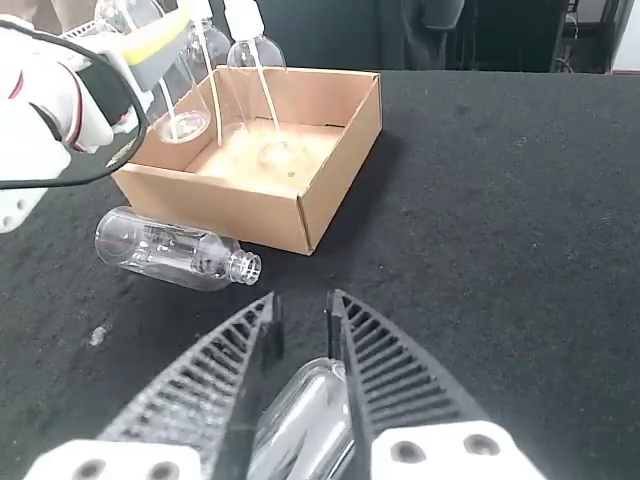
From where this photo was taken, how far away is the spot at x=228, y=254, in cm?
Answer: Relative to the camera, the spot at x=228, y=254 sits at a depth of 26.2 centimetres.
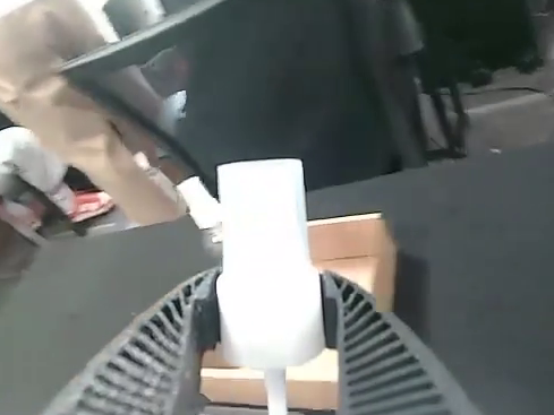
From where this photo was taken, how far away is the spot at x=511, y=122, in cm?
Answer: Relative to the camera, the spot at x=511, y=122 sits at a depth of 135.0 centimetres.
